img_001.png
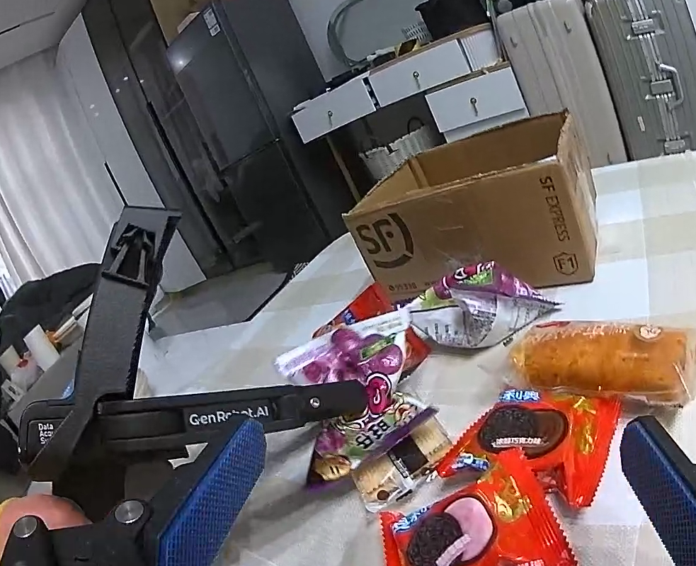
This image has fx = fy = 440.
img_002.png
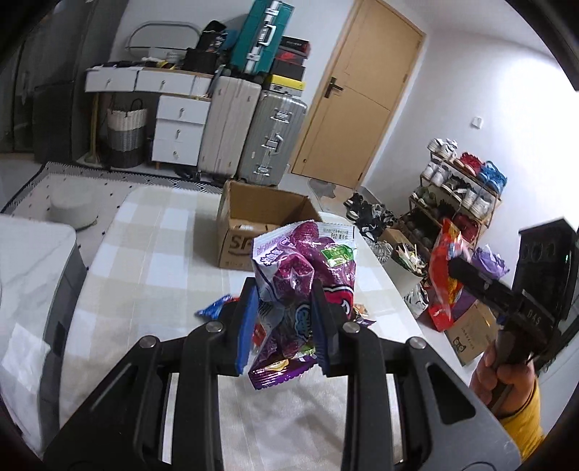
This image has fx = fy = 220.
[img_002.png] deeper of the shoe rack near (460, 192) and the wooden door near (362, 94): the wooden door
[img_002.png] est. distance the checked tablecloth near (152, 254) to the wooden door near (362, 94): 252 centimetres
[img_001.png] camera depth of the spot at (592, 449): 17 centimetres
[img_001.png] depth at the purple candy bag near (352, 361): 26 centimetres
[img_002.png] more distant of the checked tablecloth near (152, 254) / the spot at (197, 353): the checked tablecloth near (152, 254)
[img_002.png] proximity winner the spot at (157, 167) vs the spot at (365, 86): the spot at (157, 167)
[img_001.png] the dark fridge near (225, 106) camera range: 215 centimetres
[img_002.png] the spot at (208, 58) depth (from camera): 117 centimetres
